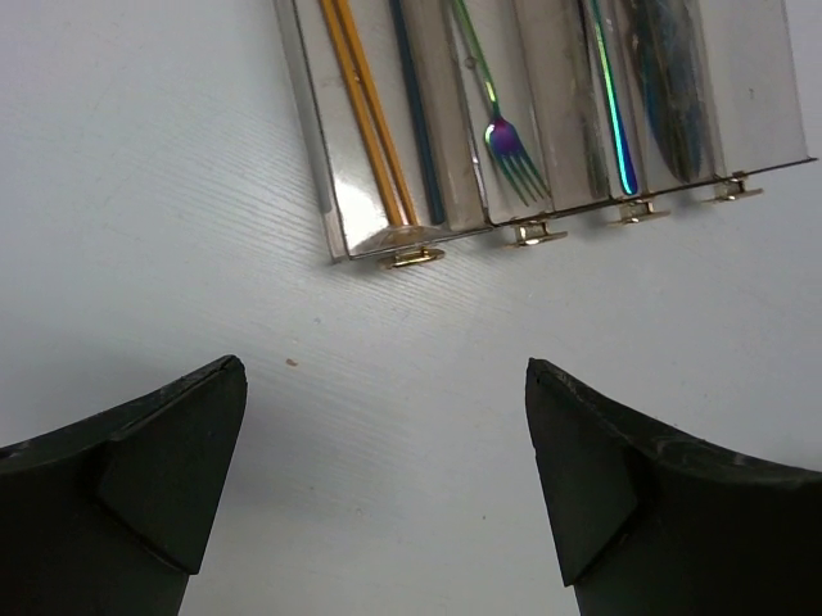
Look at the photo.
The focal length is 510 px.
If the hand keeps moving straight where it points, how far until the fingertips are level with the slim iridescent utensil at pixel column 504, row 141 (centimeters)? No need to be exact. Spell it out.
=> Twenty-two centimetres.
Could you work out how far sideways the hand has to go to line up with the slim iridescent utensil at pixel column 504, row 141 (centimeters)? No need to be exact. Spell it out.
=> Right by seven centimetres.
